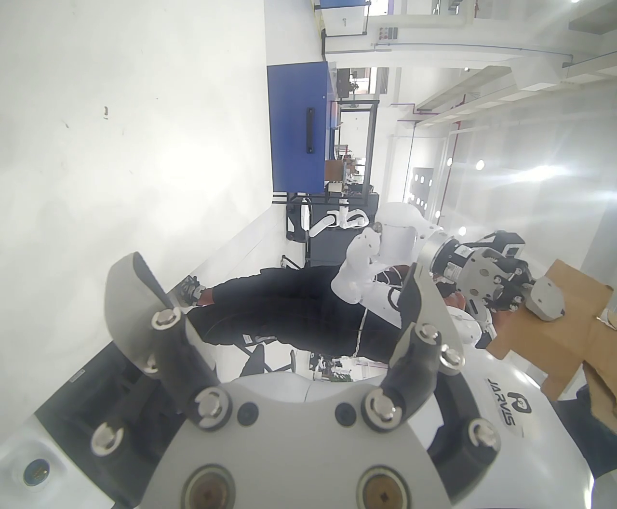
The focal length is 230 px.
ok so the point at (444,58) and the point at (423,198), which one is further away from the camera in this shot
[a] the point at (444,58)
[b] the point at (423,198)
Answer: b
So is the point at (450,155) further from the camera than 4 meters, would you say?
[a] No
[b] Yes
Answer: b
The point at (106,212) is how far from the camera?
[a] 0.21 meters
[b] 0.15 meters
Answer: a
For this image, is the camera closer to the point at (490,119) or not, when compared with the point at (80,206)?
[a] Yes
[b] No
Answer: b
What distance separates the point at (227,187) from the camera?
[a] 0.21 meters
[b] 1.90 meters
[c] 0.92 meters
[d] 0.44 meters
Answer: d
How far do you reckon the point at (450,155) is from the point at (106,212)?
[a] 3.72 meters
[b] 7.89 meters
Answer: b
